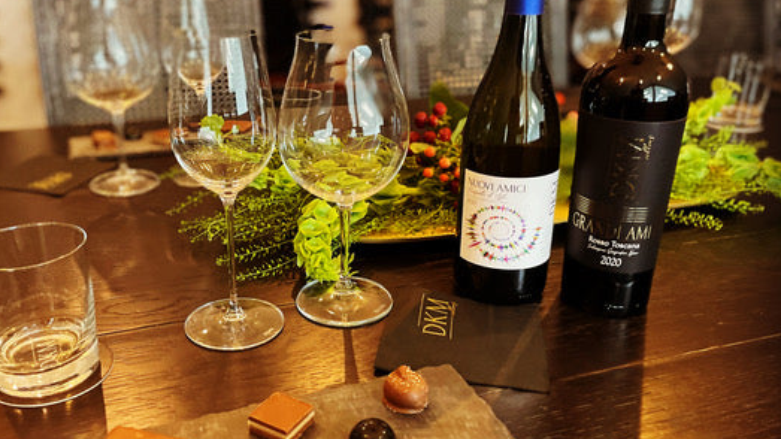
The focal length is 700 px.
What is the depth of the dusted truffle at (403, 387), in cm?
56.6
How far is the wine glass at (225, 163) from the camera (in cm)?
69.3
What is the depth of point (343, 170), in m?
0.708
